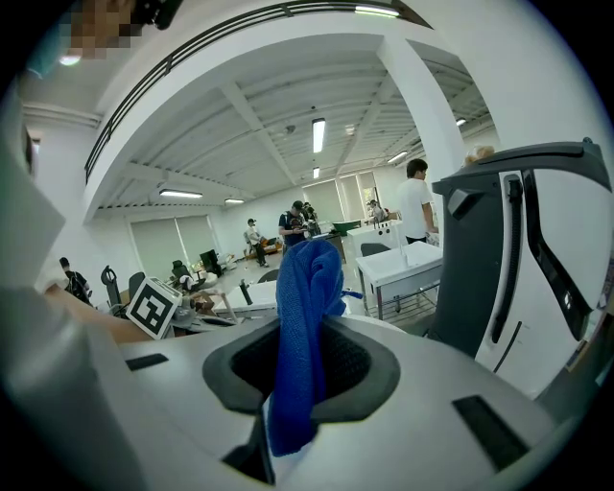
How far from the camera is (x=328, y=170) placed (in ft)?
15.599

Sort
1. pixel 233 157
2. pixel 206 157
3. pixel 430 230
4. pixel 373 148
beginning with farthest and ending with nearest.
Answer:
pixel 373 148 > pixel 233 157 > pixel 206 157 > pixel 430 230

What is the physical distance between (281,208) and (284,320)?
5133 millimetres

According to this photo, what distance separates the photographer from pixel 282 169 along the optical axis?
3754mm

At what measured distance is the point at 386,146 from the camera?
372.7cm

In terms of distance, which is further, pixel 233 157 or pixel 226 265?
pixel 226 265

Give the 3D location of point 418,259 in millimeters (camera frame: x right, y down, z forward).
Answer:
(855, 124, 918)

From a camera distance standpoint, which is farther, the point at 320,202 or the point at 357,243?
the point at 320,202

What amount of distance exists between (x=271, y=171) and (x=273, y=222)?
1.766 meters

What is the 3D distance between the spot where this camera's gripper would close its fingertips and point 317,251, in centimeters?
5.0

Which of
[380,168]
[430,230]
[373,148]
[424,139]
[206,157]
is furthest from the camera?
[380,168]

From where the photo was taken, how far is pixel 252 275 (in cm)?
394.3

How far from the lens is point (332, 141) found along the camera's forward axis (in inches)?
119.93

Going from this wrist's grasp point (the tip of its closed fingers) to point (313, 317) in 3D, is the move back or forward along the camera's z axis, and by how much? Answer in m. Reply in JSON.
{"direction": "back", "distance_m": 0.020}

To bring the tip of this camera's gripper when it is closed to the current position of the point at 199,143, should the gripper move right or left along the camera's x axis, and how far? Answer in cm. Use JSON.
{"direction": "left", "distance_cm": 164.4}

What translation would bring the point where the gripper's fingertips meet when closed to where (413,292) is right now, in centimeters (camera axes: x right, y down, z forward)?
(82.0, 32.0, 79.0)

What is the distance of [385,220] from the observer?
4.077 metres

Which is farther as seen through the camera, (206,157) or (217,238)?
(217,238)

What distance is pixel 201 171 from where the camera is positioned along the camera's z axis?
2595 mm

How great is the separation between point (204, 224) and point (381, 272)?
6218 mm

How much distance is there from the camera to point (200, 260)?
4.730 metres

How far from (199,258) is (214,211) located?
1838 mm

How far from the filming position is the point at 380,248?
1.463 metres

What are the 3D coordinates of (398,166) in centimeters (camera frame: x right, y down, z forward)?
(350.1, -285.7, 447.4)

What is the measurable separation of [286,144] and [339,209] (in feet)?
10.143

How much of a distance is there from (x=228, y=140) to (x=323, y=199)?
3.744 meters

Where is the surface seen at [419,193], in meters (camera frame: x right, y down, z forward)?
(1.251, -0.541, 1.287)
